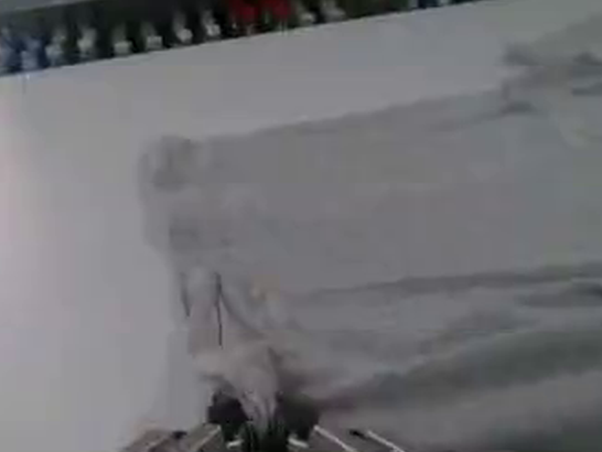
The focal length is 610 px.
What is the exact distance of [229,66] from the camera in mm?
605

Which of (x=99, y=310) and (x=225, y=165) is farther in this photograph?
(x=225, y=165)

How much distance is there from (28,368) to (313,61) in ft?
1.39

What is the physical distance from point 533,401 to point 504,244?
116 mm

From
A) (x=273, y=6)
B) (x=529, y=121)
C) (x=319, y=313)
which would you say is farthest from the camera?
(x=273, y=6)

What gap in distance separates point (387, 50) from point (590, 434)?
1.487 feet

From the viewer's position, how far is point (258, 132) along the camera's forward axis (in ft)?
1.58

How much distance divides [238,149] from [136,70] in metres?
0.22

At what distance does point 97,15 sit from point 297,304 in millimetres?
1434

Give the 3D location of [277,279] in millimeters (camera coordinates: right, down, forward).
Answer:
(-14, 29, 326)

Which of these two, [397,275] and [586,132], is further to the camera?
[586,132]

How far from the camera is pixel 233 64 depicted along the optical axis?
1.997 feet

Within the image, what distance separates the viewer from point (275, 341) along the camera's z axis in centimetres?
27.4

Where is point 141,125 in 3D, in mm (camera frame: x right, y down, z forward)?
(-136, -85, 505)

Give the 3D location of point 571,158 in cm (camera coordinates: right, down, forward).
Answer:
(17.7, -4.4, 42.9)

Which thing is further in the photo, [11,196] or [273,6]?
[273,6]

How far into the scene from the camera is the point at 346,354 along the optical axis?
26.7cm

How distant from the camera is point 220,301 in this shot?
0.977 feet

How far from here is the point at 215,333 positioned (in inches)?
10.90

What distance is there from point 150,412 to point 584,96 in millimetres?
421

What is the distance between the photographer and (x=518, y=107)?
0.49 meters

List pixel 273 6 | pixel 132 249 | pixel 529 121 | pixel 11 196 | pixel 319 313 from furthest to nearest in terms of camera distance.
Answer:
pixel 273 6
pixel 529 121
pixel 11 196
pixel 132 249
pixel 319 313

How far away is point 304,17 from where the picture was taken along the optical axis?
1.46 m
